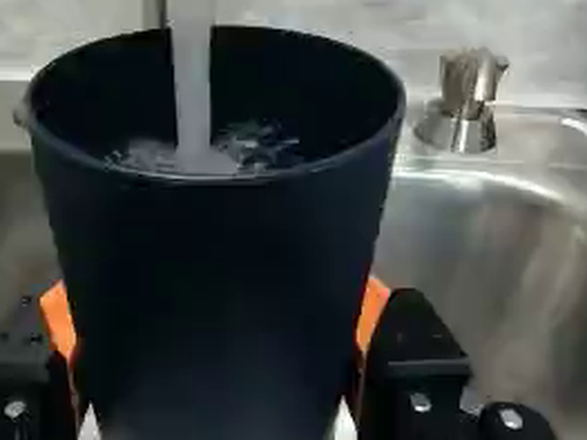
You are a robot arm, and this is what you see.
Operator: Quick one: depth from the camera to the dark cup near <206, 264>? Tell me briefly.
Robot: 8.5cm.
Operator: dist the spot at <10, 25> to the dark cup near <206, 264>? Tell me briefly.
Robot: Roughly 43.9cm in a straight line.
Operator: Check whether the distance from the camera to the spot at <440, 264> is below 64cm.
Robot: Yes
